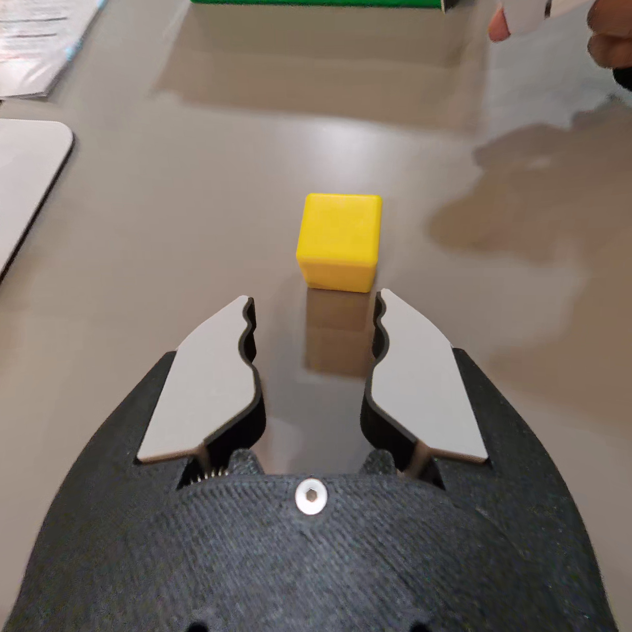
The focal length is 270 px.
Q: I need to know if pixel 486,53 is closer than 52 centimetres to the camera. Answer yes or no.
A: Yes
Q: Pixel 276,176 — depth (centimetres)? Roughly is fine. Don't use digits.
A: Twenty centimetres
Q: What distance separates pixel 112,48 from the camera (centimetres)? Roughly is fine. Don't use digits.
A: Twenty-eight centimetres
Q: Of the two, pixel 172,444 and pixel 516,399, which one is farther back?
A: Pixel 516,399
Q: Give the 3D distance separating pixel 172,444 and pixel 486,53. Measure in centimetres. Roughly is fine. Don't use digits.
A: Thirty-three centimetres
